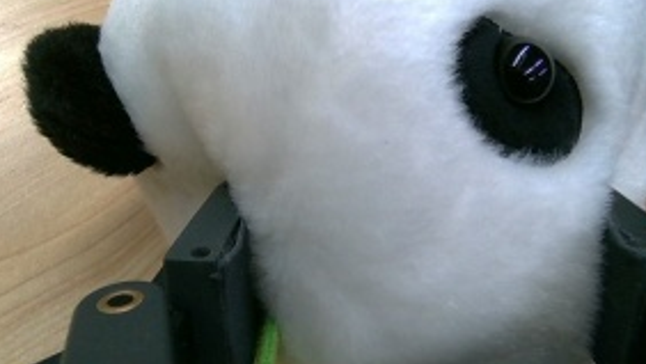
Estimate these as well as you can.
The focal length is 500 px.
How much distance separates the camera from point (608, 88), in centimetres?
6.8cm

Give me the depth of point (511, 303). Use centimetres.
6.6cm

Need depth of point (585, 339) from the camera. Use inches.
2.9in

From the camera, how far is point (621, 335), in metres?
0.067m

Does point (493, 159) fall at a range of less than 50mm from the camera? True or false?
False

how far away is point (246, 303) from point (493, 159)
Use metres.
0.044m

